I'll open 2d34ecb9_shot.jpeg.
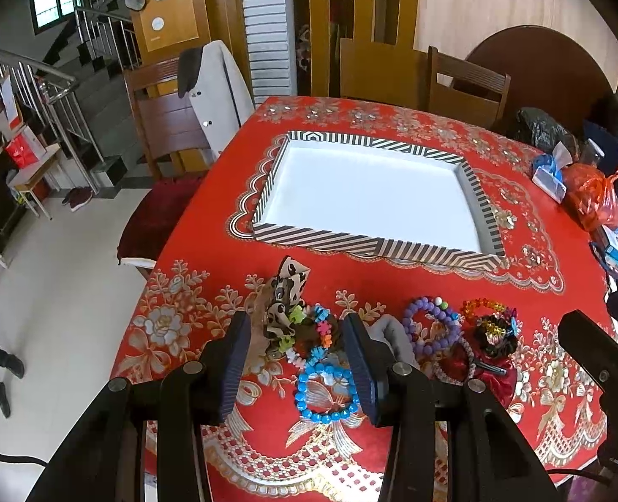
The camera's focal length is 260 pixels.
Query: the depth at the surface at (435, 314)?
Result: 260 mm
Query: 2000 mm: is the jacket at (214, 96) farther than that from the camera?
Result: no
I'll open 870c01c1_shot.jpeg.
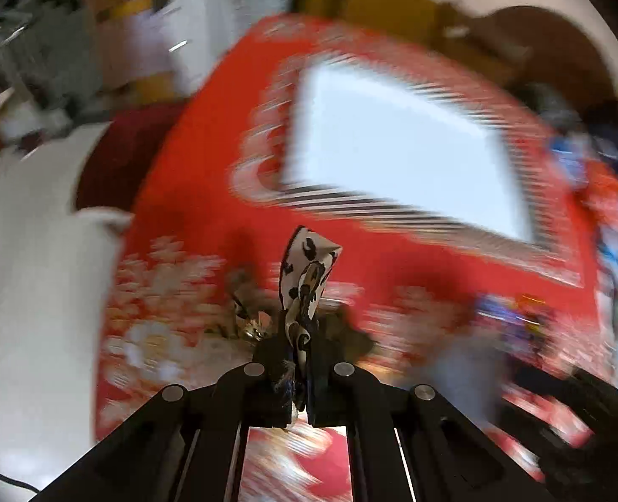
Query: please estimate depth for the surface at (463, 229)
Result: 204 mm
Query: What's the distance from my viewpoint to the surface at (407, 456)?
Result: 54 mm
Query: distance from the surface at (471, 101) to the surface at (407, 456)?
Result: 526 mm
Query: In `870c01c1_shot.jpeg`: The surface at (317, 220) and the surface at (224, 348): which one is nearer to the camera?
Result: the surface at (224, 348)
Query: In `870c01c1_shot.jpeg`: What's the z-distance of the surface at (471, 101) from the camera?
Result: 352 mm
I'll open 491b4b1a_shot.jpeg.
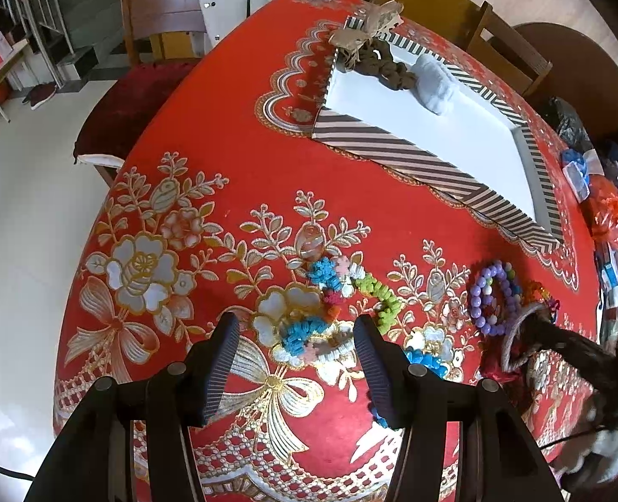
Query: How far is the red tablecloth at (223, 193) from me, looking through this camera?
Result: 163 mm
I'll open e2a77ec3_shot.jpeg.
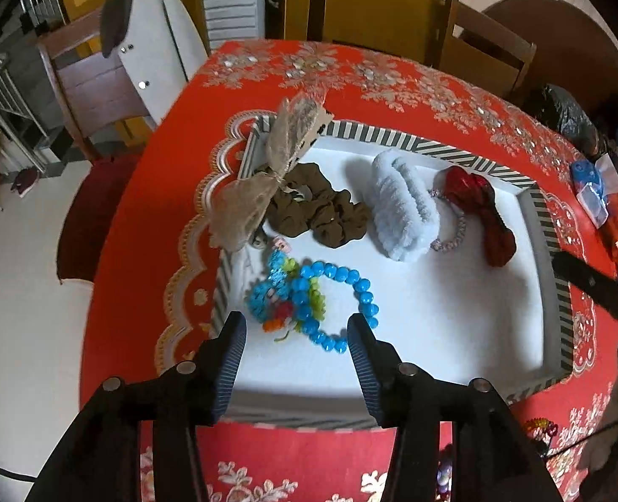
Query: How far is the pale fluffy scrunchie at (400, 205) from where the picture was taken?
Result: 166 mm
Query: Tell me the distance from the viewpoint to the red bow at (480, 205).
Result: 214 mm
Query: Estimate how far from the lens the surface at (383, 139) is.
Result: 215 mm
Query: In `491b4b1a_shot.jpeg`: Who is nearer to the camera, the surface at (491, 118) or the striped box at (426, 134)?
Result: the striped box at (426, 134)
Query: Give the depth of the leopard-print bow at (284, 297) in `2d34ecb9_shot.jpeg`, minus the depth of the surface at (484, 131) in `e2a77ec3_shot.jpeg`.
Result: -118 mm
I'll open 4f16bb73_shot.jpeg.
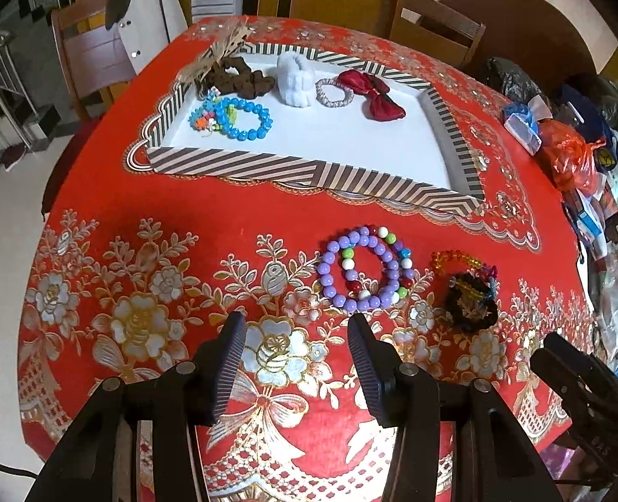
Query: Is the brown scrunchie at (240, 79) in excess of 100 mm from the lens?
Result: yes
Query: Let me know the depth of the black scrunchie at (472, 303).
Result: 218 mm
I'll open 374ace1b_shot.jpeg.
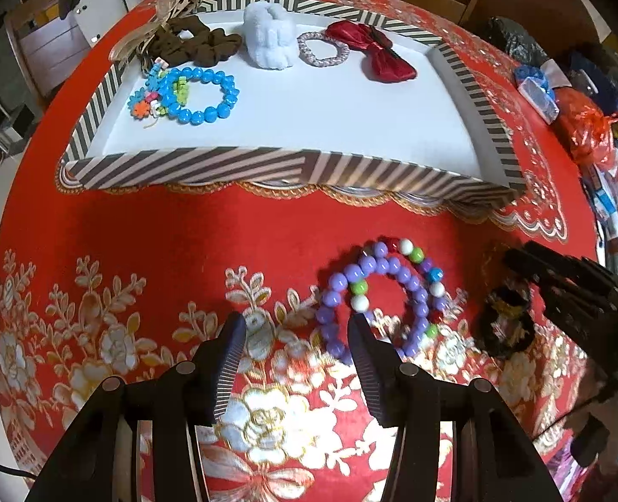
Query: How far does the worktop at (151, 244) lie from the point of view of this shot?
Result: 129 mm
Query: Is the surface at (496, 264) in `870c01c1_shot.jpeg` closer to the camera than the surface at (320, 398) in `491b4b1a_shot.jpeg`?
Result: no
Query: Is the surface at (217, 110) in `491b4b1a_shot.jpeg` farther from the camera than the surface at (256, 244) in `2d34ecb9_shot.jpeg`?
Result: no
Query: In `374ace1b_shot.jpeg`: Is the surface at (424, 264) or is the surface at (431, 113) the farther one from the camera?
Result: the surface at (431, 113)
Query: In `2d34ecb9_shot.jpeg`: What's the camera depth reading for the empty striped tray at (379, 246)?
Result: 291 mm
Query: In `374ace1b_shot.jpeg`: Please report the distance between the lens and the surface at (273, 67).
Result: 174 mm
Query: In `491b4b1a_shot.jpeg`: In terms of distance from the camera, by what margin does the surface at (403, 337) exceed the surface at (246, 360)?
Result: 26 mm
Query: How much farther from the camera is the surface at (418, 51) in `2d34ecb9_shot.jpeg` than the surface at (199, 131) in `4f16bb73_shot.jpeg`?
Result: 494 mm
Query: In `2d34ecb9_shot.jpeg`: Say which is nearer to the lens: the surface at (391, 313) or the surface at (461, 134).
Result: the surface at (391, 313)
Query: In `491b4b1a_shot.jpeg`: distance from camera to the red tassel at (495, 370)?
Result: 174 mm
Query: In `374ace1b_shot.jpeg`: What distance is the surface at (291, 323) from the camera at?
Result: 133 mm
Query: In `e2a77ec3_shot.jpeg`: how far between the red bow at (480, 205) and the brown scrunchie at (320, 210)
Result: 164 mm
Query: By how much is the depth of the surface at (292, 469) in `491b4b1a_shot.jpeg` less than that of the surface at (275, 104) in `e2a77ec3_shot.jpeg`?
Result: 139 mm
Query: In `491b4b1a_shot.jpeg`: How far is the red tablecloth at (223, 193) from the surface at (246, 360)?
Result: 107 mm
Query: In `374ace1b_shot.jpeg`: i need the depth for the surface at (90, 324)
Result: 109 mm
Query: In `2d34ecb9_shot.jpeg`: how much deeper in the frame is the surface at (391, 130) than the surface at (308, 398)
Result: 296 mm
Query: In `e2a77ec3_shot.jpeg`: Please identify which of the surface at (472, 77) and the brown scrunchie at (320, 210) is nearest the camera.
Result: the brown scrunchie at (320, 210)
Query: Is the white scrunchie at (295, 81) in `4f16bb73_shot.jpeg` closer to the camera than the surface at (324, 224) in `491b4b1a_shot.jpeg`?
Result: no
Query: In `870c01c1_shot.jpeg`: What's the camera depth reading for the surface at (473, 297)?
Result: 205 mm
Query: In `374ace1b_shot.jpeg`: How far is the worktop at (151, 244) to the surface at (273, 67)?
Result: 166 mm
